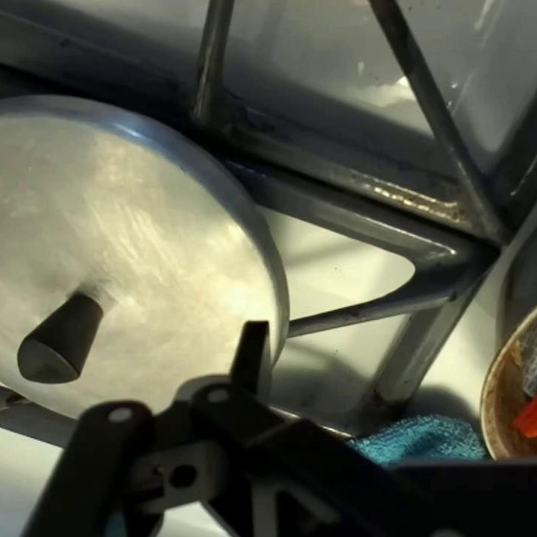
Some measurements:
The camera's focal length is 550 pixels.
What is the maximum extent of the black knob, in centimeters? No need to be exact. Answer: roughly 4 cm
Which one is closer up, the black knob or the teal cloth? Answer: the black knob
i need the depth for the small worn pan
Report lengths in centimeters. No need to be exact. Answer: roughly 20 cm
